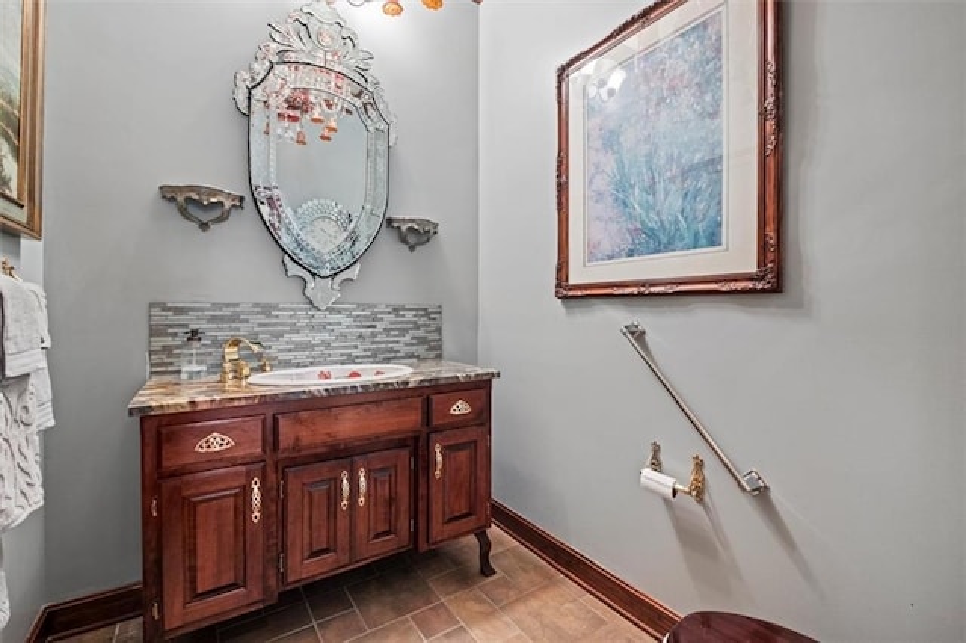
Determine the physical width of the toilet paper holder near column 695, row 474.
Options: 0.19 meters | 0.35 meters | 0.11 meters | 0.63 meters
0.19 meters

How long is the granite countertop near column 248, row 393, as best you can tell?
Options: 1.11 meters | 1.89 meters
1.11 meters

